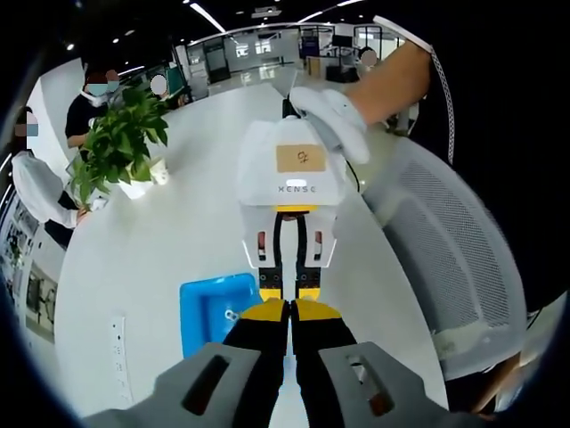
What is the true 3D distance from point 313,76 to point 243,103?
433.0 centimeters.
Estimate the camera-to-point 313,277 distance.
16.9 centimeters.
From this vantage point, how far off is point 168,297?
27.6 centimeters.
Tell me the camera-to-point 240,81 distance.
375.8 centimeters.
